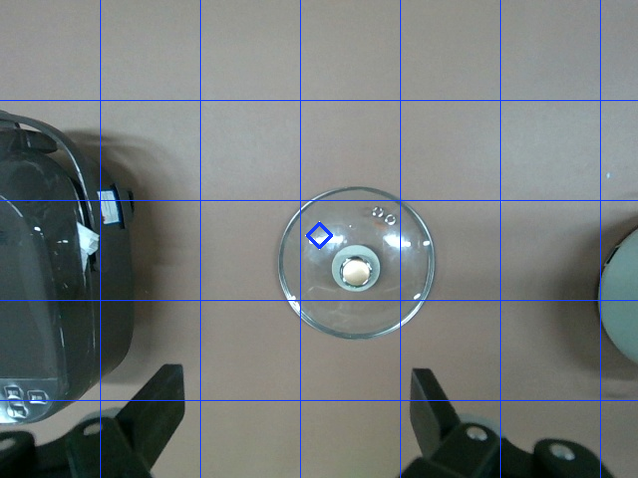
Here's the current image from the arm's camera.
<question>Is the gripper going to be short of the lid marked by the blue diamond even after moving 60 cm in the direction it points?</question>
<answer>No.</answer>
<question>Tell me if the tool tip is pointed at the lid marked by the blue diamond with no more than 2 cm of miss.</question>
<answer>No.</answer>
